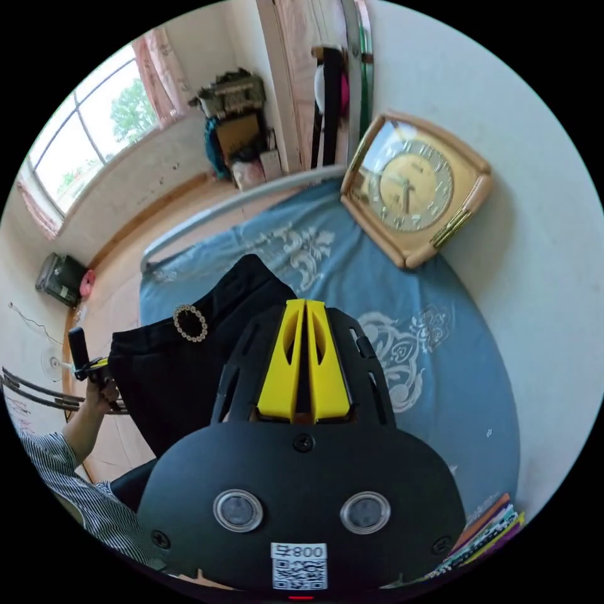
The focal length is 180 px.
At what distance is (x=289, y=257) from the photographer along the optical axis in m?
0.563

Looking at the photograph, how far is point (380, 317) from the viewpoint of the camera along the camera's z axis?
466 millimetres

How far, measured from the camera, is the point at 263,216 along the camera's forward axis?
637 millimetres

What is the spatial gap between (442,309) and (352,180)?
557 mm

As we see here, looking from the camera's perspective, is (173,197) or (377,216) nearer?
(377,216)

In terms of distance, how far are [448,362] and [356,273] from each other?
38.3 cm

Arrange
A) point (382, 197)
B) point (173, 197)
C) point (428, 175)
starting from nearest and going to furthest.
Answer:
point (428, 175)
point (382, 197)
point (173, 197)

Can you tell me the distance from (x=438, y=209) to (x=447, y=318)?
12.51 inches

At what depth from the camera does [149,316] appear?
0.521m

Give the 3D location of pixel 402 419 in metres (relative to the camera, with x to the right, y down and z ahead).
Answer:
(0.250, 0.288, 0.361)

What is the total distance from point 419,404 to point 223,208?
88.8 centimetres

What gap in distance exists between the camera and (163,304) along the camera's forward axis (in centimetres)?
53.4

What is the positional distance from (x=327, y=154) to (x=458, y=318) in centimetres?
81.3

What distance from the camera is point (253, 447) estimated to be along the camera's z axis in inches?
1.71

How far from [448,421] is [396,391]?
0.199 metres

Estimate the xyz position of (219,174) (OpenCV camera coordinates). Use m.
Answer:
(-1.119, -1.720, 1.742)

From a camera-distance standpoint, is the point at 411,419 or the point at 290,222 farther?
the point at 290,222

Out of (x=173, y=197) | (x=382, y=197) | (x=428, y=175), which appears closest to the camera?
(x=428, y=175)

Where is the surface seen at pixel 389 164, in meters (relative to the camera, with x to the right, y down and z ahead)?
(0.274, -0.466, 0.425)

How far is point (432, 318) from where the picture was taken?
0.442 m

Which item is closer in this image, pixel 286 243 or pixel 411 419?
pixel 411 419

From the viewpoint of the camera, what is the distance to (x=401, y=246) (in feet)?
1.600

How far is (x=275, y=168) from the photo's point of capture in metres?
1.574
